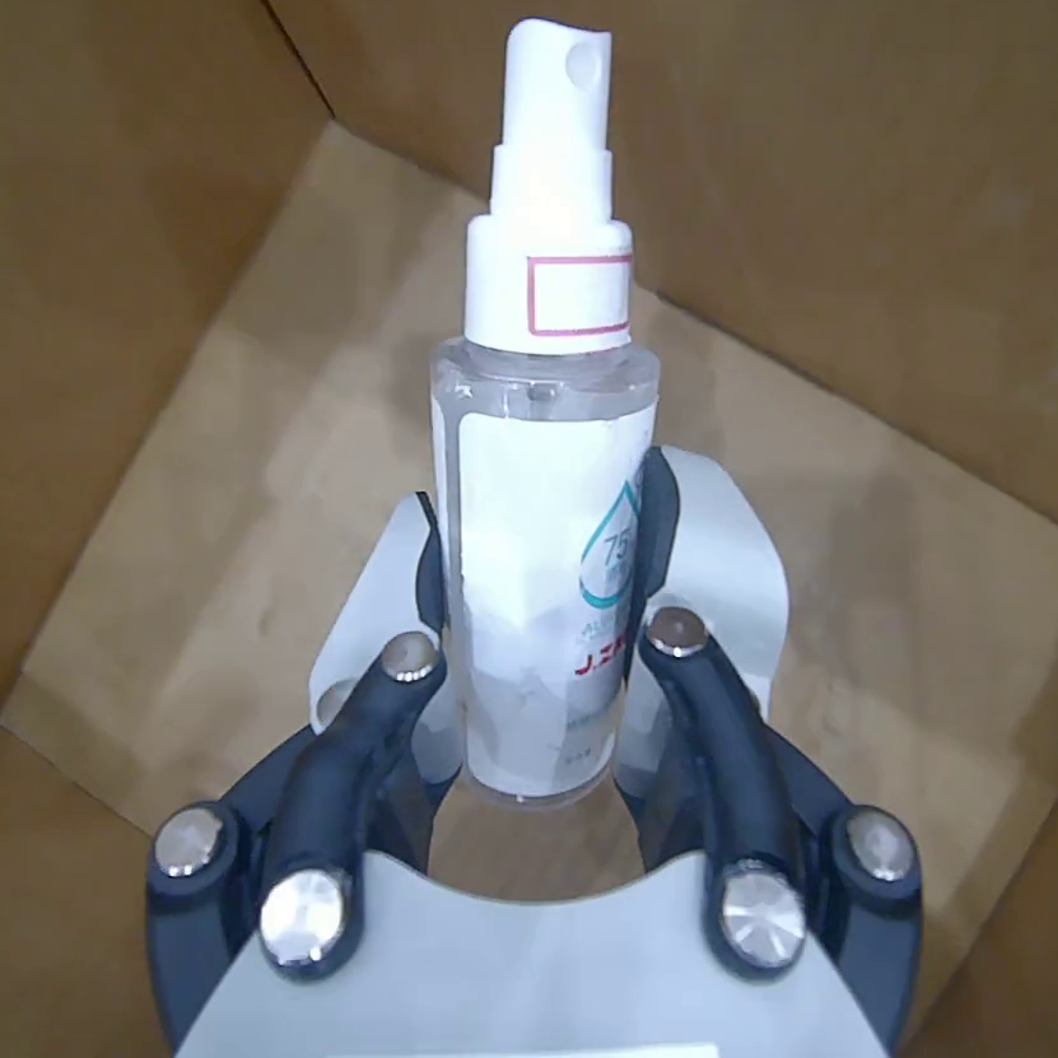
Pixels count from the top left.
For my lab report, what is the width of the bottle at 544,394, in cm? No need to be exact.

Around 3 cm

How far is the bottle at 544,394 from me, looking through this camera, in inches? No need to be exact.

Around 3 in

